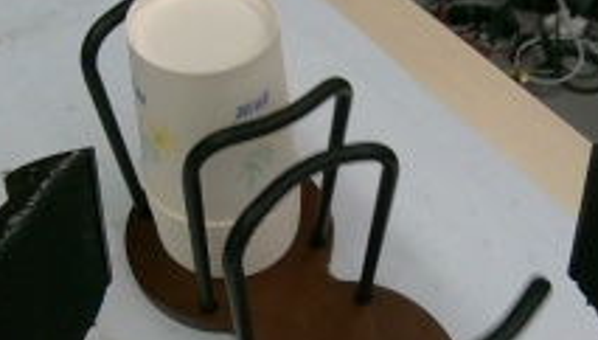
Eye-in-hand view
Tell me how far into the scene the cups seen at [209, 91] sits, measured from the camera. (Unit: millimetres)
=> Looking through the camera, the cups seen at [209, 91] is about 209 millimetres away.
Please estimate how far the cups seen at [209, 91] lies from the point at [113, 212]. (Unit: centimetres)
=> The distance of the cups seen at [209, 91] from the point at [113, 212] is about 14.9 centimetres.
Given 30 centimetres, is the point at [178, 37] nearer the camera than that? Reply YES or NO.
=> YES.
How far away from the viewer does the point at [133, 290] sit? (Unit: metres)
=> Relative to the camera, the point at [133, 290] sits at a depth of 0.302 metres.
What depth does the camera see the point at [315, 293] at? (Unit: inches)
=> The estimated depth of the point at [315, 293] from the camera is 11.5 inches.
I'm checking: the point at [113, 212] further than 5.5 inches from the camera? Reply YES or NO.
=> YES.
